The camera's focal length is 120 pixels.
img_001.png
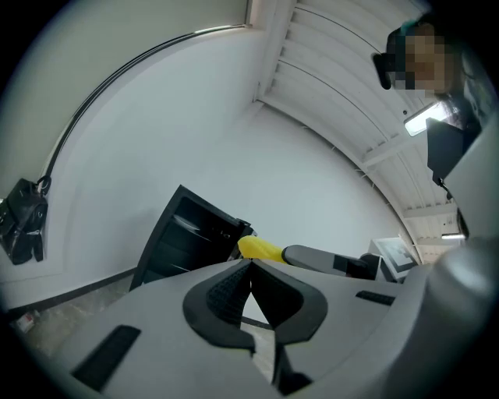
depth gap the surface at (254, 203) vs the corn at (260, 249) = 1.11 m
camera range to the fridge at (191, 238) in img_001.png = 0.73 m
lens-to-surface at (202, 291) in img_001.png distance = 0.05 m
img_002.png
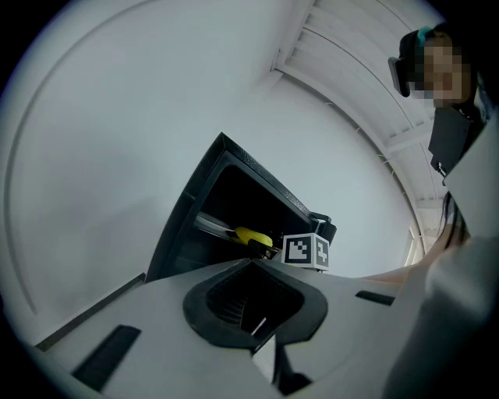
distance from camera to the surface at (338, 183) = 1.09 m
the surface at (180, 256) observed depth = 0.42 m
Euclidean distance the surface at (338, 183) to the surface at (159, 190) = 1.57 m
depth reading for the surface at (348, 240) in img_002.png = 1.06 m
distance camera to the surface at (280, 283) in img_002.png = 0.07 m
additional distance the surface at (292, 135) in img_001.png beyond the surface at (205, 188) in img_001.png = 0.34 m
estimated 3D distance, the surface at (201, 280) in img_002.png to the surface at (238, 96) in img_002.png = 1.26 m
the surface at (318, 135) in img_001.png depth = 1.64 m
